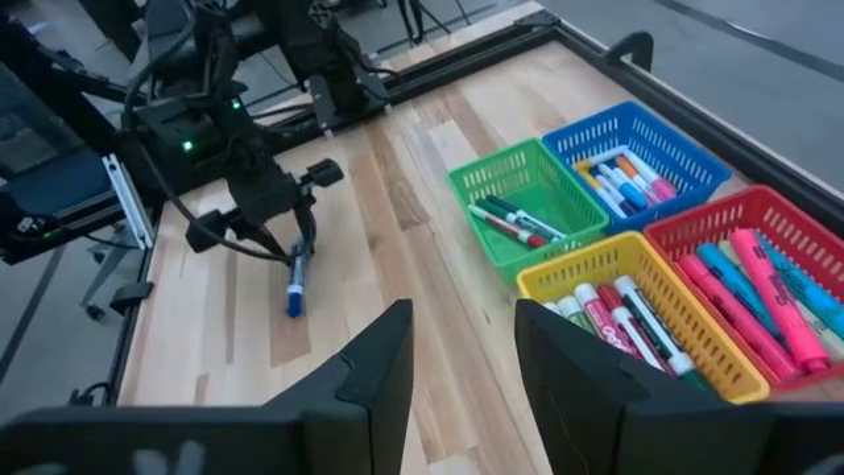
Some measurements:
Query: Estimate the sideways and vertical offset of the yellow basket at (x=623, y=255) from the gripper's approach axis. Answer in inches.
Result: Right 6.4 inches and down 3.4 inches.
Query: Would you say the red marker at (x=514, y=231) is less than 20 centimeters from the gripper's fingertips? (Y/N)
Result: N.
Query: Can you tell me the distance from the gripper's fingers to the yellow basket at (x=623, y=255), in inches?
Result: Roughly 12.2 inches.
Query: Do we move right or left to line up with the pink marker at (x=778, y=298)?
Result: Right.
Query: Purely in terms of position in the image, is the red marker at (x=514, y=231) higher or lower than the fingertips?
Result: Higher.
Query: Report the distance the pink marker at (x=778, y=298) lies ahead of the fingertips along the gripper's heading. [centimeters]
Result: Roughly 18.7 centimeters.
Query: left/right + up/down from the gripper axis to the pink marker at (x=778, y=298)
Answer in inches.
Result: Right 10.1 inches and down 3.8 inches.
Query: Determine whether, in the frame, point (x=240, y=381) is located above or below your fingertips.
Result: Below.
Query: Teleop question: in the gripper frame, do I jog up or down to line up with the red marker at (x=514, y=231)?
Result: Down.
